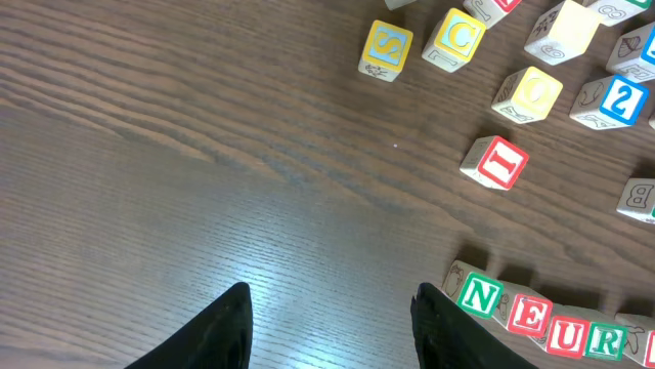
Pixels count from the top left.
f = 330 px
(1) Checking: how far is the yellow cube located at (x=526, y=96) from my camera right now, in cm? A rough figure will do. Tell me briefly.
Solution: It's 24 cm away.
(2) width check, the yellow cube located at (x=526, y=96) vs 10 cm: is it wider
Reply YES or NO.
Solution: NO
